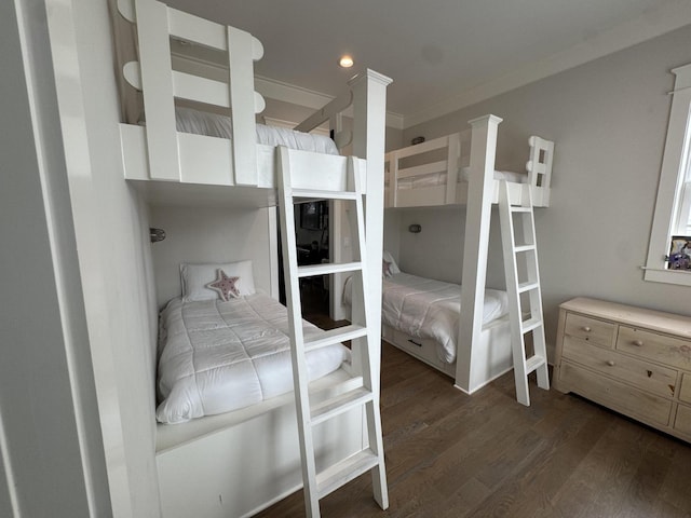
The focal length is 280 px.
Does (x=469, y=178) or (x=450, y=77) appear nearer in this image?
(x=469, y=178)

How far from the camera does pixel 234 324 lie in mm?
1901

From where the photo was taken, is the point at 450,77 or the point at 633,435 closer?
the point at 633,435

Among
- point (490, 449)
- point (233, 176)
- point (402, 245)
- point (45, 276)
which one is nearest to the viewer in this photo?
point (45, 276)

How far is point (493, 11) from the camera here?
197cm

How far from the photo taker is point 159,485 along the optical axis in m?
1.05

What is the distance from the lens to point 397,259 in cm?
428

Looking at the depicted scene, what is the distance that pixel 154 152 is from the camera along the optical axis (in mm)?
906

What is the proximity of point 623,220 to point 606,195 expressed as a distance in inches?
9.4

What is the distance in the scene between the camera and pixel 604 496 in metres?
1.38

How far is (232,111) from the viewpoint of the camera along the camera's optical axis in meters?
1.00

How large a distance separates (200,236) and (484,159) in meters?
2.61

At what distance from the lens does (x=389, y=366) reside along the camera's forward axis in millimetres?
2611

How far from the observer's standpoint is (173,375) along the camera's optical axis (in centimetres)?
124

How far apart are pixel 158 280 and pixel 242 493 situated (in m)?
2.08

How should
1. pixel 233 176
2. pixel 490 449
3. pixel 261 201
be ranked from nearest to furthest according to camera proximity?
pixel 233 176 → pixel 490 449 → pixel 261 201

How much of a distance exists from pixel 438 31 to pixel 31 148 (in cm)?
272

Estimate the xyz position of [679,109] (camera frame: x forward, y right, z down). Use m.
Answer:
(1.93, 2.31, -1.03)

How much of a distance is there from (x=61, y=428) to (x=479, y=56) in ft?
11.1

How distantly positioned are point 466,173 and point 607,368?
172 centimetres

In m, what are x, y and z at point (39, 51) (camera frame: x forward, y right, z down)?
(0.34, -0.37, -0.25)

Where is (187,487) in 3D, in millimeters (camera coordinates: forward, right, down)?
(1118, -632, 912)

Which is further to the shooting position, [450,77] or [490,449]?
[450,77]
